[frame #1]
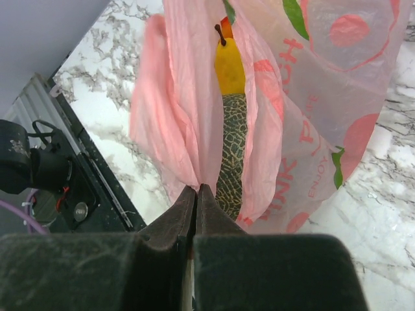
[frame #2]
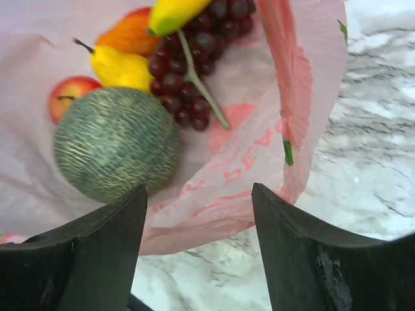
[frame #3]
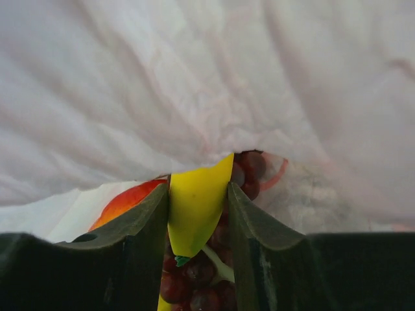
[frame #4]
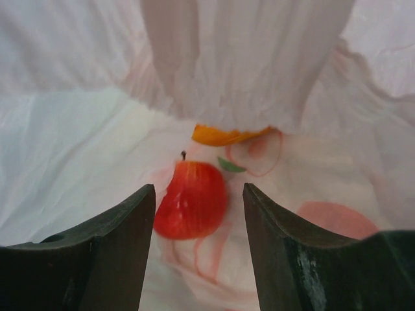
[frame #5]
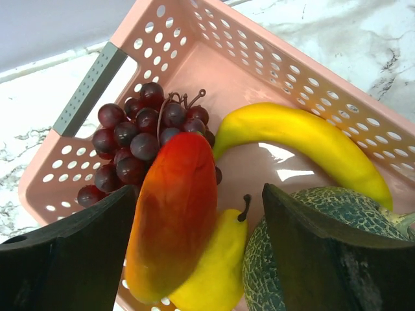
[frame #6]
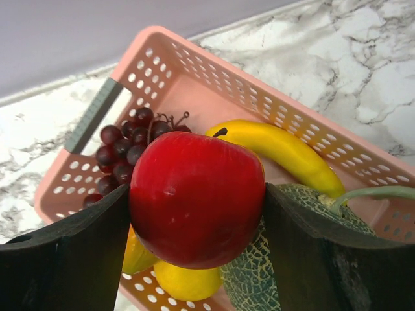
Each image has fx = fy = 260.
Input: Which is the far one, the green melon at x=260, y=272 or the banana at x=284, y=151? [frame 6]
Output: The banana
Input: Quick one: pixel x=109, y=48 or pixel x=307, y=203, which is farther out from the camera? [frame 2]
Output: Pixel x=109, y=48
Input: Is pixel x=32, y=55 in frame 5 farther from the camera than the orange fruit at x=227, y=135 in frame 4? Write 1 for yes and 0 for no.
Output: 1
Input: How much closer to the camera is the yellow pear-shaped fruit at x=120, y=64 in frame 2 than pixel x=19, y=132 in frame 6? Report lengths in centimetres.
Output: 7.4 cm
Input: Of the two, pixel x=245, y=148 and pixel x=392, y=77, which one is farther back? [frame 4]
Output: Pixel x=245, y=148
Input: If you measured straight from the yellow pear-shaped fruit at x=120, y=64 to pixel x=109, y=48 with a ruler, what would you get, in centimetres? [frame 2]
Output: 2.1 cm
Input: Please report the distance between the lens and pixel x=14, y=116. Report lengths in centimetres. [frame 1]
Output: 57.4 cm
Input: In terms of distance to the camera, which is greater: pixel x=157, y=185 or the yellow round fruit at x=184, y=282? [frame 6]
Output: The yellow round fruit at x=184, y=282
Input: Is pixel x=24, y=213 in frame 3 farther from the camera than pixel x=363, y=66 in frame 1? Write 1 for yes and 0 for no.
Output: 1
